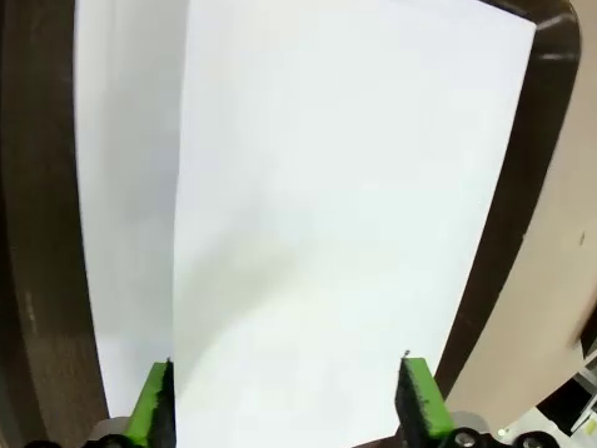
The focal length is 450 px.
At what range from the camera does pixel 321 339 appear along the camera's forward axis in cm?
23.7

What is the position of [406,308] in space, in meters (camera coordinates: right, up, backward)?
(0.065, -0.051, -0.266)

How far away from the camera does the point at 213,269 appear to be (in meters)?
0.180

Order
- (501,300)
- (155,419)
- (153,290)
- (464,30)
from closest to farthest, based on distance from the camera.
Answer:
(155,419)
(153,290)
(464,30)
(501,300)

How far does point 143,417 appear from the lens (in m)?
0.108

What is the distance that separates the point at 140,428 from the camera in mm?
102

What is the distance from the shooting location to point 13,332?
144mm

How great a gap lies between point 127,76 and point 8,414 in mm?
141

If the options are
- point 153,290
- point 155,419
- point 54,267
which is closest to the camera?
point 155,419

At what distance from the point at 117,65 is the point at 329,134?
0.287ft

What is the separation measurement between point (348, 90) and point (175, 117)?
2.76 inches

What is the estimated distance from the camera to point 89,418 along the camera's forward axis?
182 millimetres

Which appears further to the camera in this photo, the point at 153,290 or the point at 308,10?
the point at 153,290

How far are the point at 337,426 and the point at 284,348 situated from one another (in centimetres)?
11.0

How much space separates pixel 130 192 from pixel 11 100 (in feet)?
0.169

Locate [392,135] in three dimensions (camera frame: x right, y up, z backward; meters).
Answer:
(0.042, 0.039, -0.197)

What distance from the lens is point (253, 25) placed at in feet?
0.467

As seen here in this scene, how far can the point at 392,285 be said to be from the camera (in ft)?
0.814

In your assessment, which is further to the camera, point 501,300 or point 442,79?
point 501,300

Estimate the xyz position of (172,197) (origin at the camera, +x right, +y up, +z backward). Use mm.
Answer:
(-45, 10, -156)

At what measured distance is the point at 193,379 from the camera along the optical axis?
202 millimetres

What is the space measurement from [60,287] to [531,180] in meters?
0.250

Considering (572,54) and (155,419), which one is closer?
(155,419)
